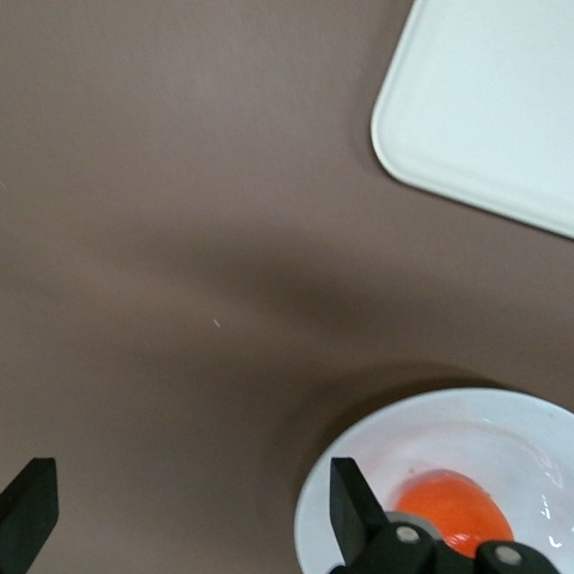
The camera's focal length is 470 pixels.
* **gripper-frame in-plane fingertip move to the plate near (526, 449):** right: 0.220 metres, down: 0.060 metres
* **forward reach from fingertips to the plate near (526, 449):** 0.150 metres
